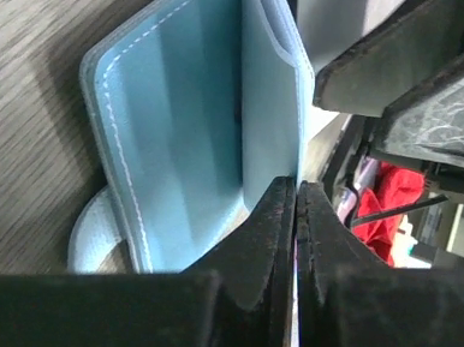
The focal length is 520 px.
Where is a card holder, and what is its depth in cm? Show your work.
Pixel: (197, 77)
Edges: (153, 3), (300, 170)
Size in the image = √((300 - 153)² + (170 - 3)²) = 222 px
Real size ≈ 5.8 cm
Depth = focal length × real size / size in the image = 520 × 5.8 / 222 = 13.6 cm
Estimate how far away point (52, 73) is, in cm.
10.3
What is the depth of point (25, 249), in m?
0.11
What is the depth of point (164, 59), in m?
0.13
